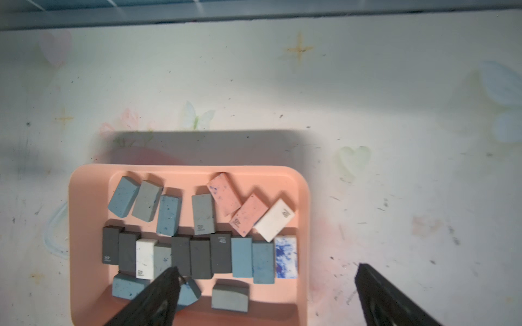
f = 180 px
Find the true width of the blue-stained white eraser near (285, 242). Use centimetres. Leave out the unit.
2.5
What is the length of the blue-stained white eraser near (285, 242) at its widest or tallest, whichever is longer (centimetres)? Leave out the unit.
4.7
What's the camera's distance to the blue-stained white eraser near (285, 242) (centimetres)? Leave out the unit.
21.2
